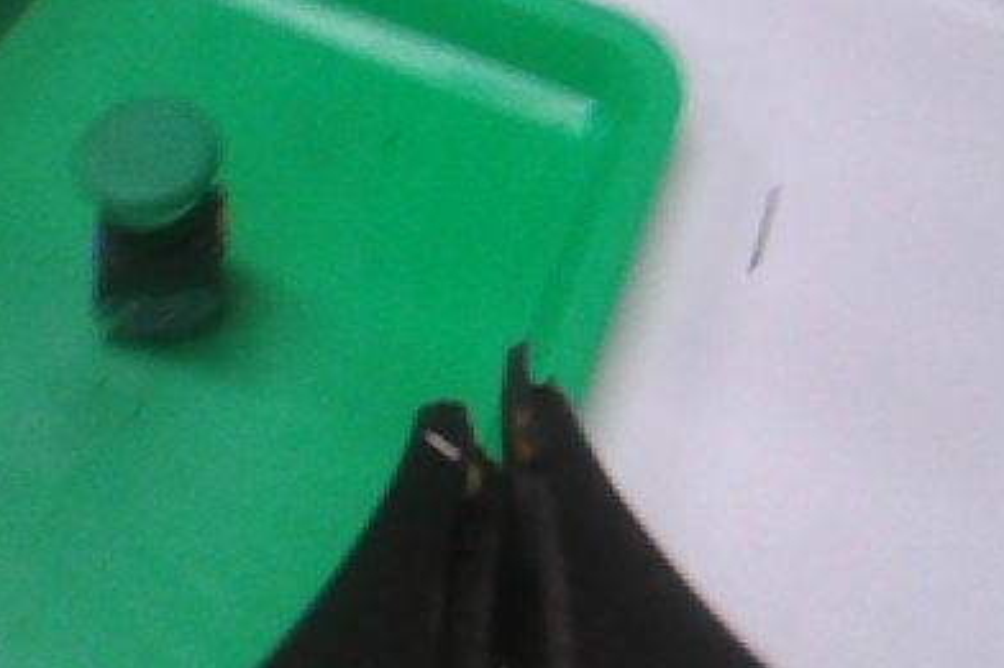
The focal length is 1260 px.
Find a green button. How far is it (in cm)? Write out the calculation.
Position in the image: (149, 157)
Opposite edges: (94, 197), (209, 120)
Size in the image = √((209 - 94)² + (197 - 120)²) = 138 px
Real size ≈ 3.7 cm
Depth = focal length × real size / size in the image = 1260 × 3.7 / 138 = 33.8 cm
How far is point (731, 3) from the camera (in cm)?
52.0
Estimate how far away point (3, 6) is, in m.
0.455
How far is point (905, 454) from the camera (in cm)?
40.4
